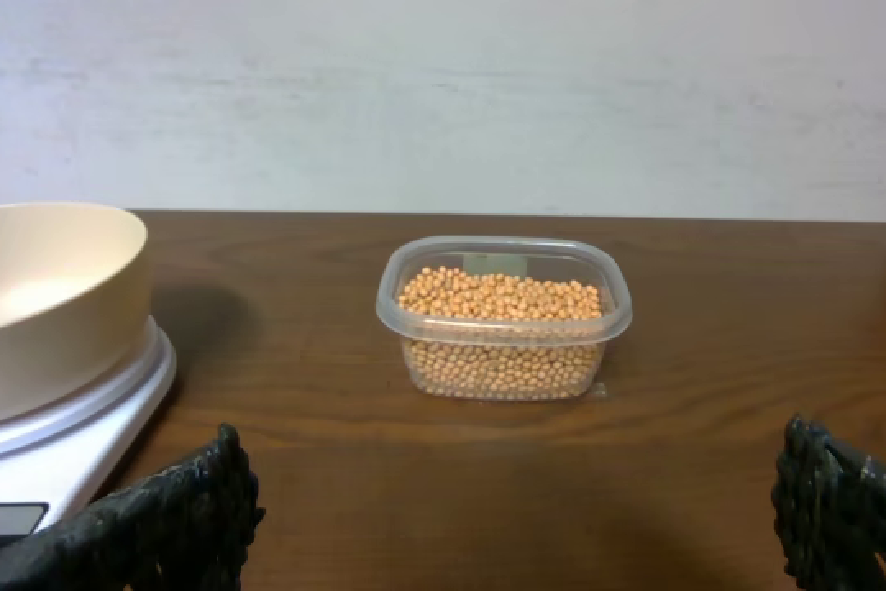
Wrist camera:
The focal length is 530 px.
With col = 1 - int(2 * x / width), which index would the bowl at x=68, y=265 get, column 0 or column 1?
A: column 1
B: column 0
A
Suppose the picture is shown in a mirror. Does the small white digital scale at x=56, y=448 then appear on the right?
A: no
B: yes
B
